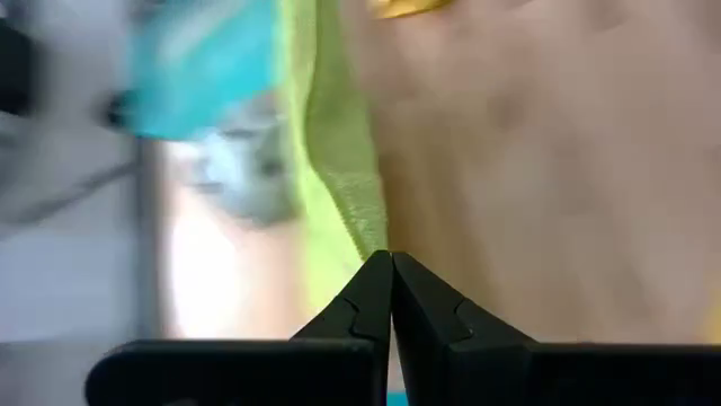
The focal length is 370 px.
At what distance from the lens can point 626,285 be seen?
272 mm

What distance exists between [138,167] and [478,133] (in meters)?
0.497

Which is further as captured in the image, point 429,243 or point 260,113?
point 260,113

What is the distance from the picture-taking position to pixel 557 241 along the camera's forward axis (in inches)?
11.76

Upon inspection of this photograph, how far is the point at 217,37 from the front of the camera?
1.760ft

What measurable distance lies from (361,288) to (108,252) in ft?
2.004

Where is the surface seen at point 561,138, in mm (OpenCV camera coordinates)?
(172, -59, 315)

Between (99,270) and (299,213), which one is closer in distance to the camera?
(299,213)

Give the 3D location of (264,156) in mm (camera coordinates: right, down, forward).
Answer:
(-108, -55, 398)

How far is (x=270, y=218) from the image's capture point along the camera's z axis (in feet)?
1.359

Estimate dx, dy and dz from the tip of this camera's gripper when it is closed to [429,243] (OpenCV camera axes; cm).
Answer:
(5.3, 1.5, 23.5)

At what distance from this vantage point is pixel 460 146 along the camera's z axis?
0.352 metres

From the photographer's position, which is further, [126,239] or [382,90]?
[126,239]

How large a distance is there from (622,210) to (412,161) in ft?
0.598

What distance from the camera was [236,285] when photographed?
1.415ft

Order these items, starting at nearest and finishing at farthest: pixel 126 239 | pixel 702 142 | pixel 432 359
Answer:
pixel 432 359
pixel 702 142
pixel 126 239

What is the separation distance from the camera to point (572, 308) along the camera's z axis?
284 millimetres

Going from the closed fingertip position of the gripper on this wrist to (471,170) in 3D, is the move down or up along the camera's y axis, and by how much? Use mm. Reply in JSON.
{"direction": "up", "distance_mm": 52}

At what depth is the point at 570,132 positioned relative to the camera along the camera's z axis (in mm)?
312

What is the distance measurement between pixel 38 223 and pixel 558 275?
2.716 feet

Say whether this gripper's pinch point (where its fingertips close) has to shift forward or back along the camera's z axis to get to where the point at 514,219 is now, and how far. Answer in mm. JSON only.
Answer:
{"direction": "forward", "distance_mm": 207}

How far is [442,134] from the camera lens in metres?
0.362

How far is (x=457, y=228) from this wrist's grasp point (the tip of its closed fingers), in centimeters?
23.9

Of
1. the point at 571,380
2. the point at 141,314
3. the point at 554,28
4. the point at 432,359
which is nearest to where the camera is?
the point at 571,380

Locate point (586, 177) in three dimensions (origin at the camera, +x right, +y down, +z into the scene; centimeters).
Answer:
(18.5, -2.4, 30.0)

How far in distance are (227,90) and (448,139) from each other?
318 mm

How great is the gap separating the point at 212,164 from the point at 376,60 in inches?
8.63
